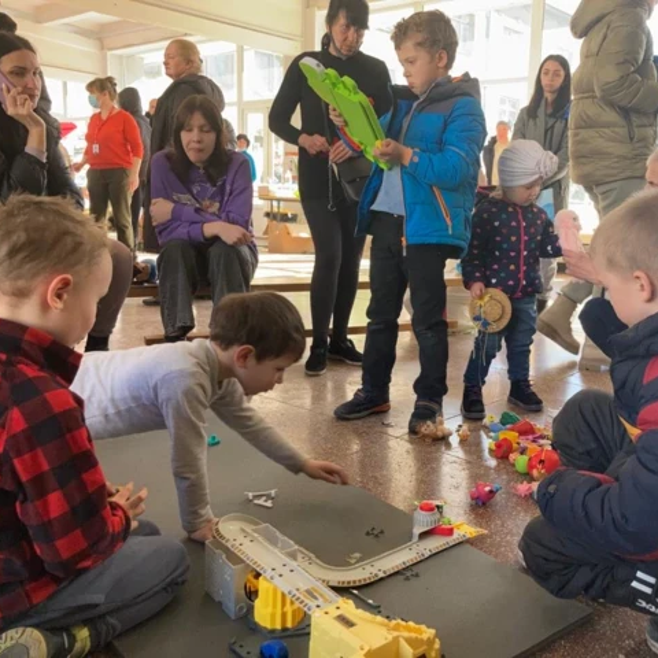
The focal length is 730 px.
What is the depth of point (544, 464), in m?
2.102
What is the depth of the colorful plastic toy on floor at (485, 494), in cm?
194.6
